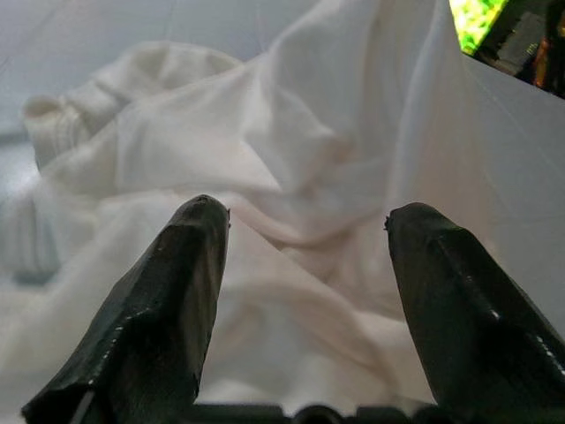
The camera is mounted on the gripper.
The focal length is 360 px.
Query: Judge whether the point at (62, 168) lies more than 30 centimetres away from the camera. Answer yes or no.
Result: No
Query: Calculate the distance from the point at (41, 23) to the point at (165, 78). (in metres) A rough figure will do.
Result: 0.13 metres
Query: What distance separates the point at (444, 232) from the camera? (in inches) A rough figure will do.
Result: 3 inches
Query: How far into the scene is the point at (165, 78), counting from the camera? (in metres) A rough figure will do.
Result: 0.28 metres
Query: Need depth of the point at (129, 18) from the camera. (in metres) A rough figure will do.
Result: 0.34 metres
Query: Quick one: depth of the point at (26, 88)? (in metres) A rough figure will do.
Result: 0.23 metres
